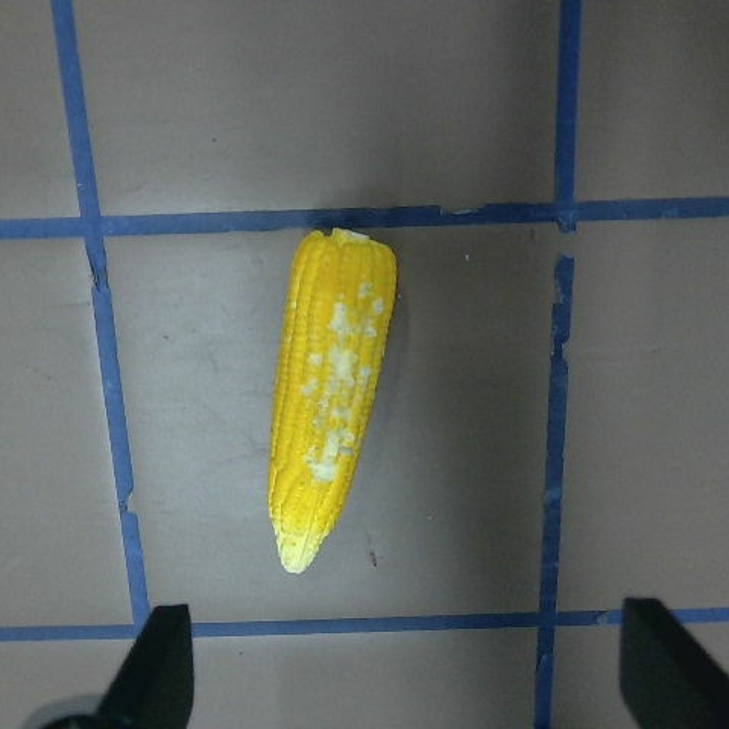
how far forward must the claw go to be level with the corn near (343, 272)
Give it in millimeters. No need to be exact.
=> 151 millimetres
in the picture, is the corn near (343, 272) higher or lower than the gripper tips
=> higher
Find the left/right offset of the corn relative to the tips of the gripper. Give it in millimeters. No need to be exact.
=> left by 13 millimetres
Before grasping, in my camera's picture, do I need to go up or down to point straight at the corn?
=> up
